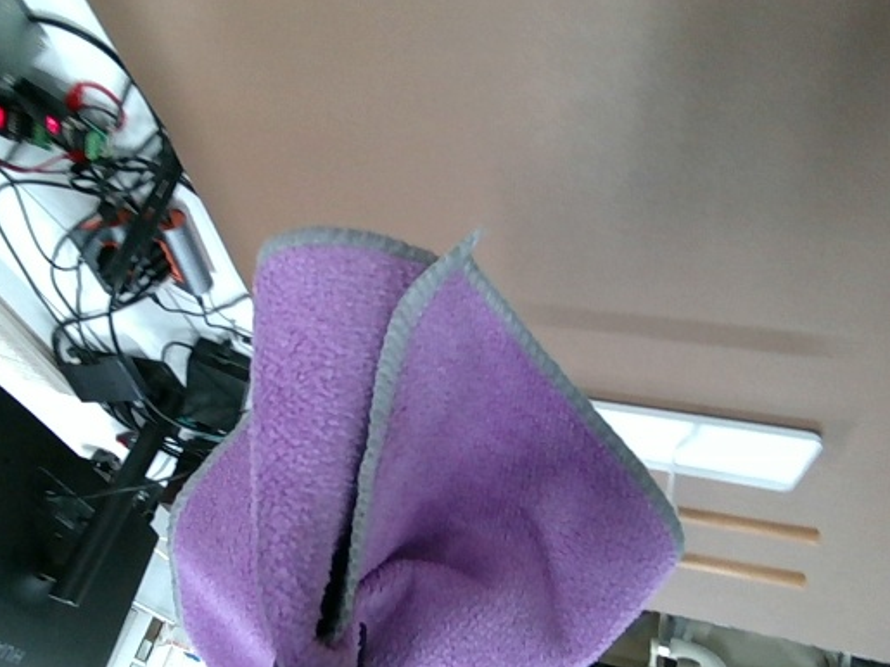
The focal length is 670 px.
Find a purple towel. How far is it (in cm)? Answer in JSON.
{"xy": [413, 441], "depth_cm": 15.2}
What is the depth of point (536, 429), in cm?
16.5
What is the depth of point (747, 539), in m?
0.83
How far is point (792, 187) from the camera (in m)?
0.43
